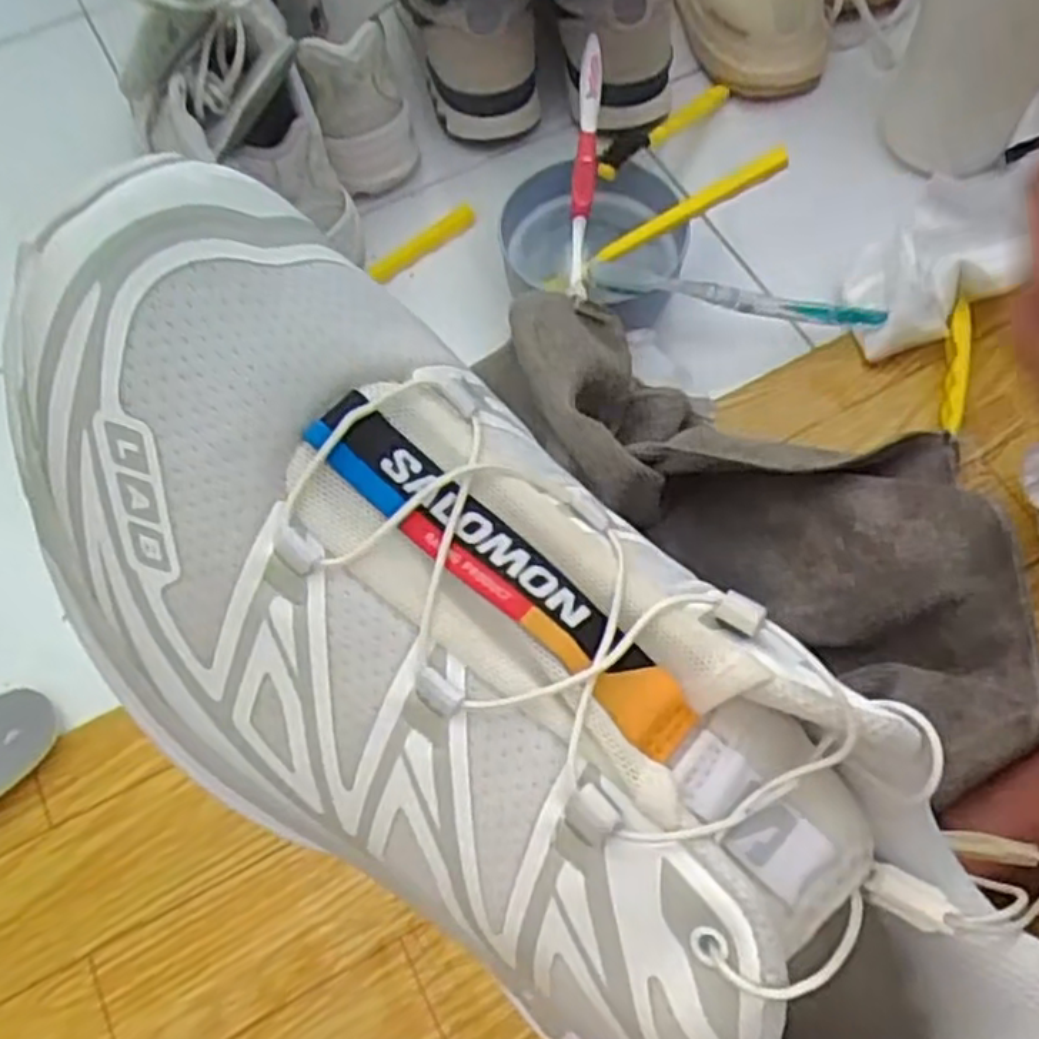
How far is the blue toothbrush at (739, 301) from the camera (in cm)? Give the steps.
Opposite edges: (593, 277), (885, 323)
Physical size parallel to the image plane: about 17.1 cm
Apparent size = sqrt((885 - 593)^2 + (323 - 277)^2) = 296 px
Focal length: about 930 px
Depth = focal length * physical size / apparent size = 930 * 17.1 / 296 = 53.7 cm
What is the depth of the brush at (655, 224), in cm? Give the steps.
Opposite edges: (549, 290), (788, 154)
Physical size parallel to the image plane: about 16.0 cm
Apparent size = sqrt((788 - 549)^2 + (290 - 154)^2) = 275 px
Depth = focal length * physical size / apparent size = 930 * 16.0 / 275 = 54.1 cm
